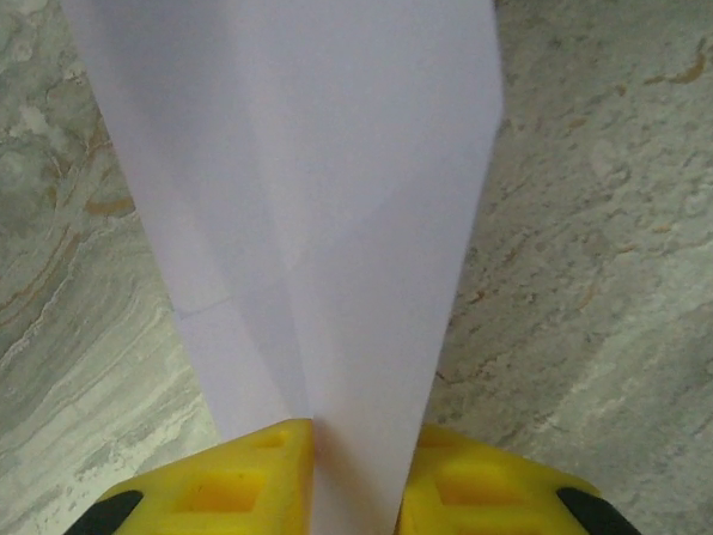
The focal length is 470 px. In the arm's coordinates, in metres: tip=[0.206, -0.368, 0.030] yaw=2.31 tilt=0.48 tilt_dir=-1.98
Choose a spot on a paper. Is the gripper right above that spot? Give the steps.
Paper: pixel (303, 126)
Spot straight below the gripper: (346, 444)
Offset right in the picture ≈ -0.012 m
Offset up in the picture ≈ 0.066 m
Picture right, in the arm's axes = (cos(yaw), sin(yaw)) = (cos(2.31), sin(2.31)) = (-0.674, 0.739)
Picture up, in the arm's axes = (-sin(yaw), cos(yaw)) = (-0.739, -0.674)
Move = offset right · picture right + offset up · picture up = -0.012 · (-0.674, 0.739) + 0.066 · (-0.739, -0.674) = (-0.041, -0.053) m
Goal = tip + move = (0.206, -0.368) + (-0.041, -0.053) = (0.165, -0.421) m
Distance to move = √((-0.041)² + (-0.053)²) = 0.067 m
Lined up (within 0.02 m)? 0.067 ≥ 0.02, so no
